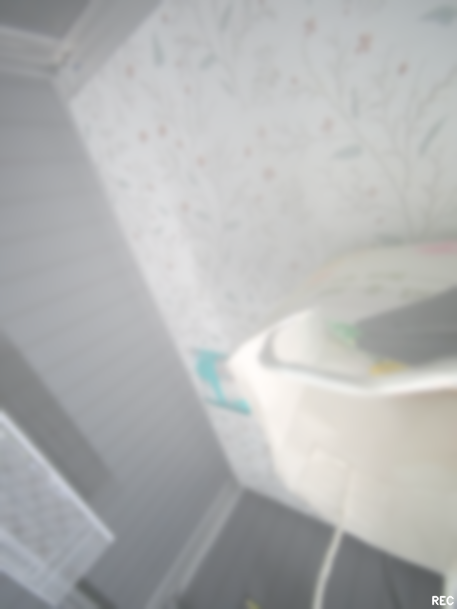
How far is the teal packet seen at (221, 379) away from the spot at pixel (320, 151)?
Roughly 44.8cm in a straight line.
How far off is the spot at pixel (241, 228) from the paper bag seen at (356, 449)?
It comes to 33.6cm.
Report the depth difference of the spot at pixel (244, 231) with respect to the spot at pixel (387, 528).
20.1cm, approximately.
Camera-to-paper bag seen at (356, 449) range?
I'd say 26.1cm.
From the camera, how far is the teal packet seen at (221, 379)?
Around 57.6cm.
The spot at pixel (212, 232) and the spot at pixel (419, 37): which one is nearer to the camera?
Looks like the spot at pixel (419, 37).
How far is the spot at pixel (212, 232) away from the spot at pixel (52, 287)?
roughly 30.3cm
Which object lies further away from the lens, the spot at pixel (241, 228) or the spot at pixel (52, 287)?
the spot at pixel (52, 287)
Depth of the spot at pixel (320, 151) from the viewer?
About 32.9cm from the camera.
